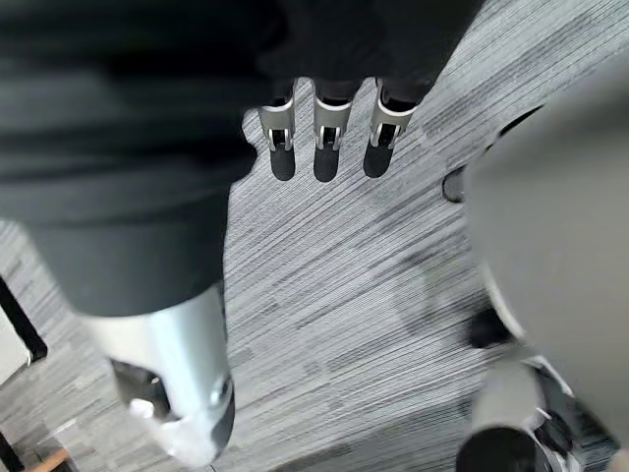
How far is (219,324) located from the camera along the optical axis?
0.298ft

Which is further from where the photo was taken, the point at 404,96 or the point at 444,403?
the point at 444,403

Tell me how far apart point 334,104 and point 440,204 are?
1.672 feet

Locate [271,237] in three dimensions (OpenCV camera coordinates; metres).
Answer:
(-0.080, -0.024, 0.684)

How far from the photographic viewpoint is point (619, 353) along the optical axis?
104 millimetres

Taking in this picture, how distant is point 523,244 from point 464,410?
670 mm

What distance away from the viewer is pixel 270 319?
2.424 feet

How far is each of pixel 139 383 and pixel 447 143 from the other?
0.600 metres

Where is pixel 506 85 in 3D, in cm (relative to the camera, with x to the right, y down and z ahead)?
(34.3, -27.9, 50.6)

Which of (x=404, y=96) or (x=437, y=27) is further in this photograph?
(x=404, y=96)

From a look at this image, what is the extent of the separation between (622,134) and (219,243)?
0.144 meters

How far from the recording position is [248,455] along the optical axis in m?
0.877

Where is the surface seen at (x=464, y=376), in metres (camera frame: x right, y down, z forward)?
(0.336, 0.274, 0.632)

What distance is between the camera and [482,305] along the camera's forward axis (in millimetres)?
589

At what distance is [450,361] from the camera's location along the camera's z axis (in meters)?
0.634

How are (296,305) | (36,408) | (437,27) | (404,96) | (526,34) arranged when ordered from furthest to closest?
(36,408), (296,305), (526,34), (404,96), (437,27)

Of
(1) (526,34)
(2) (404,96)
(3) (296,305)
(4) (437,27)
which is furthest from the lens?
(3) (296,305)

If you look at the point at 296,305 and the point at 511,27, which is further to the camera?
the point at 296,305

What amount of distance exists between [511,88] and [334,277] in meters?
0.474

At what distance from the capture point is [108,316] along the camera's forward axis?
67mm

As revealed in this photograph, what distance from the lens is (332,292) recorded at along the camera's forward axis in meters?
0.674

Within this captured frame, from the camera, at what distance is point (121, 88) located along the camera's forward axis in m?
0.041

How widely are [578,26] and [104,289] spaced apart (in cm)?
72.8
